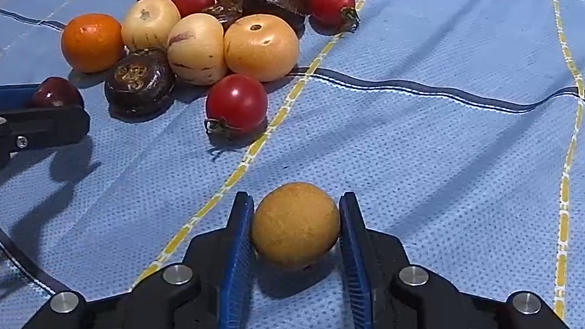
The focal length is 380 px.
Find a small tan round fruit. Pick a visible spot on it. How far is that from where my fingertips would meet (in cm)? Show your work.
Where the fingertips would meet: at (300, 212), depth: about 12.9 cm
Small tan round fruit: at (295, 224), depth: about 10.7 cm
Ahead = object depth - fingertip depth = 10.7 - 12.9 = -2.2 cm
Right of the fingertips: about -0.2 cm
Down from the fingertips: about -0.3 cm
Straight-line distance = sqrt(ahead^2 + right^2 + down^2) = sqrt((-2.2)^2 + (-0.2)^2 + (-0.3)^2) = 2.2 cm
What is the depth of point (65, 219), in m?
0.152
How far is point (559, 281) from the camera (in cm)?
10.8
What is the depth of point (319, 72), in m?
0.215
